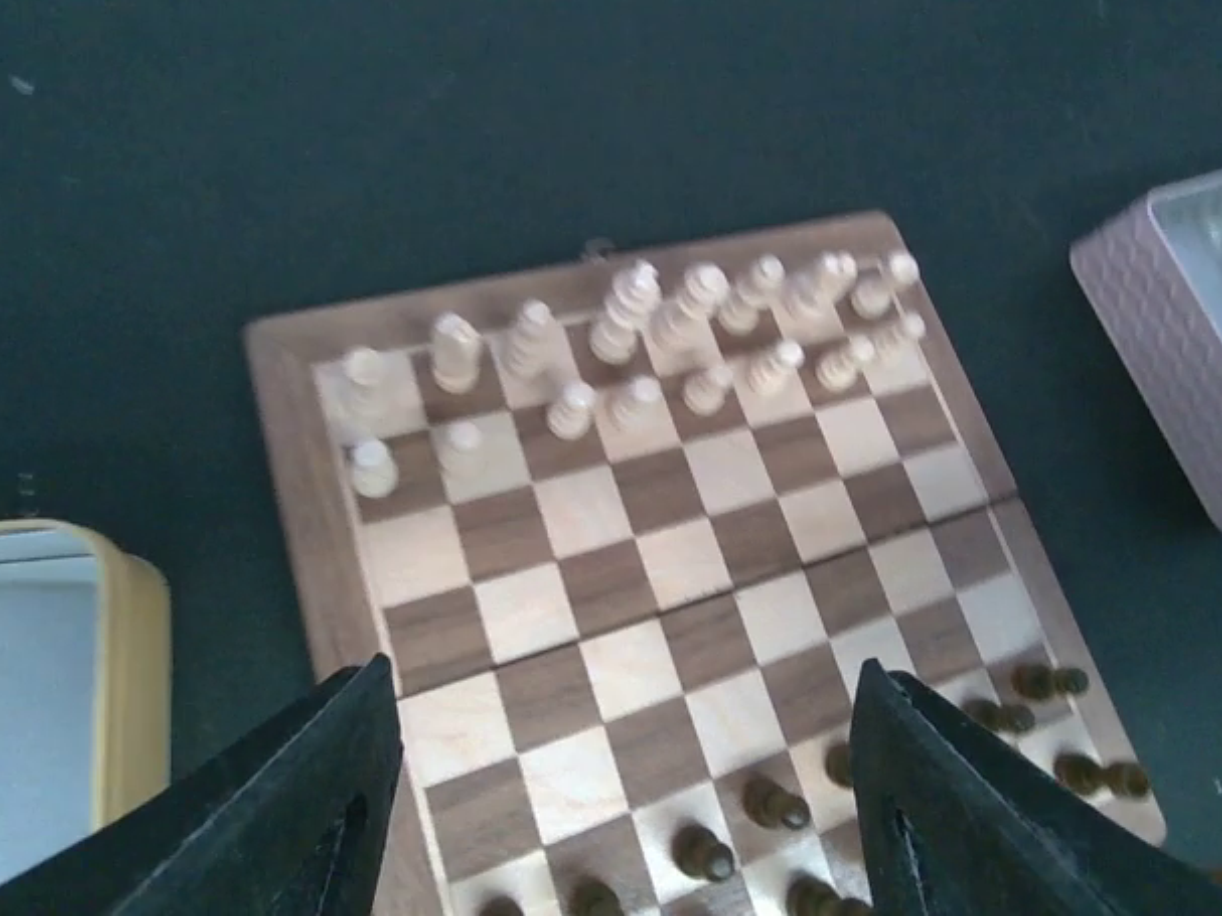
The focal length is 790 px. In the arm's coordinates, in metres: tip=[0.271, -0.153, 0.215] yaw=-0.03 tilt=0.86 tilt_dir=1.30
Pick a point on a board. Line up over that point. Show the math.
Board: at (627, 623)
Where the gripper would land: (483, 737)
Gap right in the image ≈ 0.048 m
Gap up in the image ≈ 0.039 m
Image right, in the arm's axes = (cos(yaw), sin(yaw)) = (cos(-0.03), sin(-0.03)) = (1.000, -0.030)
Image up, in the arm's axes = (-sin(yaw), cos(yaw)) = (0.030, 1.000)
Move = gap right × image right + gap up × image up = 0.048 × (1.000, -0.030) + 0.039 × (0.030, 1.000) = (0.049, 0.038) m
Goal = tip + move = (0.271, -0.153) + (0.049, 0.038) = (0.320, -0.115) m
Distance to move = √(0.049² + 0.038²) = 0.062 m
Lined up before moving (within 0.02 m)? 0.062 ≥ 0.02, so no
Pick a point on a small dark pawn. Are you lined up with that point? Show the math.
Small dark pawn: at (1037, 683)
Where the gripper would land: (483, 737)
Gap right in the image ≈ 0.209 m
Gap up in the image ≈ 0.021 m
Image right, in the arm's axes = (cos(yaw), sin(yaw)) = (cos(-0.03), sin(-0.03)) = (1.000, -0.030)
Image up, in the arm's axes = (-sin(yaw), cos(yaw)) = (0.030, 1.000)
Move = gap right × image right + gap up × image up = 0.209 × (1.000, -0.030) + 0.021 × (0.030, 1.000) = (0.210, 0.015) m
Goal = tip + move = (0.271, -0.153) + (0.210, 0.015) = (0.481, -0.138) m
Distance to move = √(0.210² + 0.015²) = 0.211 m
Lined up (within 0.02 m)? 0.211 ≥ 0.02, so no
